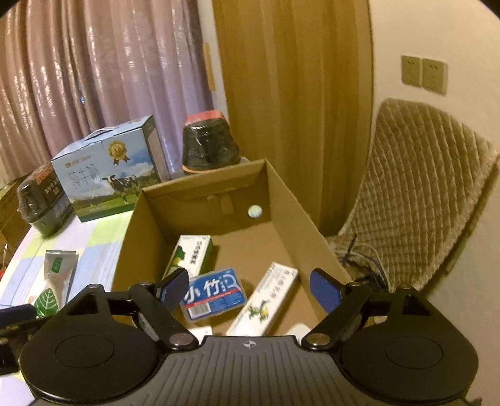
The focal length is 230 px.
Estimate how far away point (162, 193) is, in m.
0.358
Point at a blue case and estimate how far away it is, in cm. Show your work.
Position in the image: (214, 294)
Endpoints: (205, 273), (217, 315)
Apparent size = √((217 − 205)² + (315 − 273)²) = 44 px
Real size ≈ 5.5 cm
Distance from the camera = focal length × real size ÷ apparent size = 230 × 5.5 ÷ 44 = 28.8 cm
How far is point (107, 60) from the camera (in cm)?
99.5
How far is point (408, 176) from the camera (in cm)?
52.6
